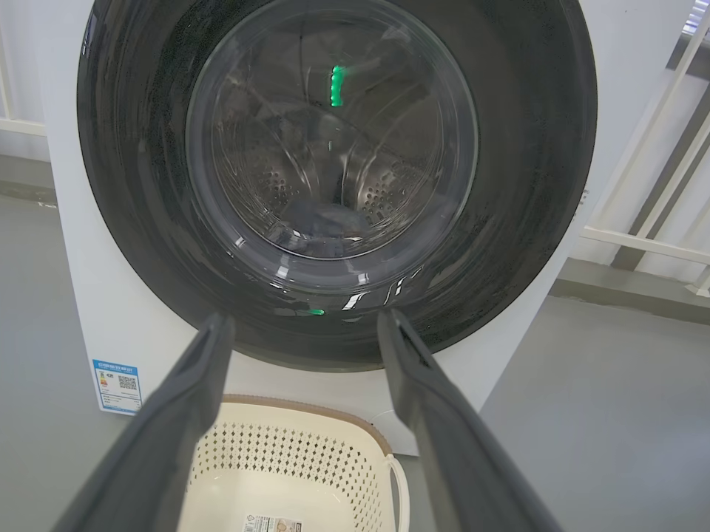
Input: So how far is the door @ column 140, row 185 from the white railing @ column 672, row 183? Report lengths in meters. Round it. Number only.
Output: 1.52
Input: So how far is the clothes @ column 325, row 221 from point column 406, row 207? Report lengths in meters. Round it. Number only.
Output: 0.09
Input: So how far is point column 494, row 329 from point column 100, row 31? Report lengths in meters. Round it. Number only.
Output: 0.50
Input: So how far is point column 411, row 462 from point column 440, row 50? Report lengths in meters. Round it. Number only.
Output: 0.56
